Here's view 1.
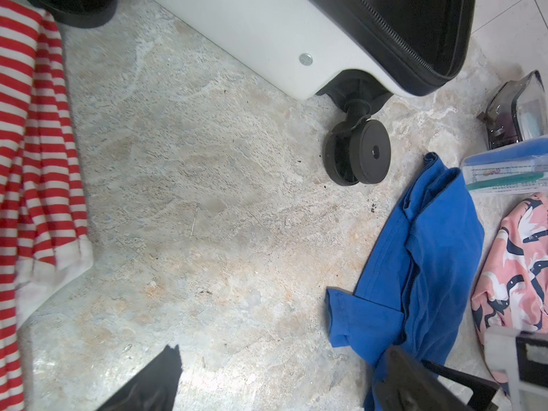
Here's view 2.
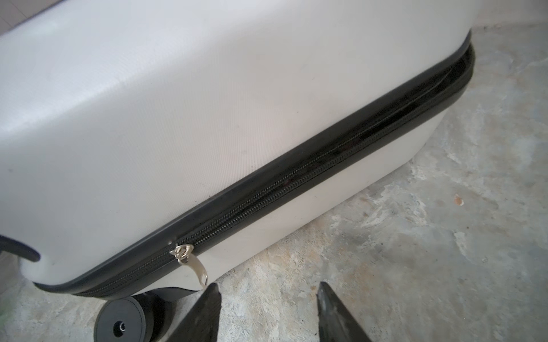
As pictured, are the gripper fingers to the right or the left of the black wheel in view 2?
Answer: right
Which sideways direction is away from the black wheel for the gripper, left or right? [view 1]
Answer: left
